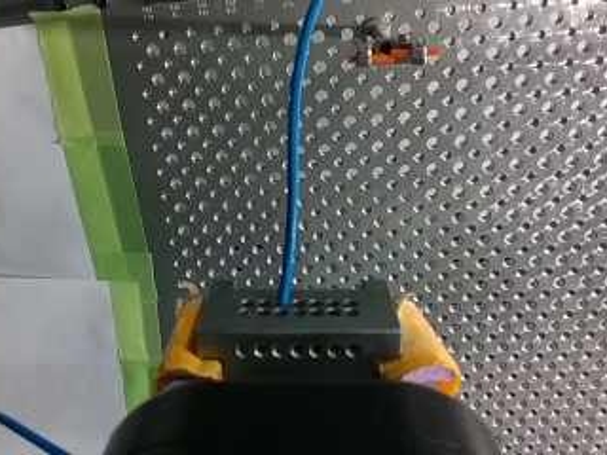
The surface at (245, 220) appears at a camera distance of 0.462 m.
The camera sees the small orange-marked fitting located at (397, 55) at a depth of 0.259 m.
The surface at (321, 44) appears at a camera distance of 0.409 m.
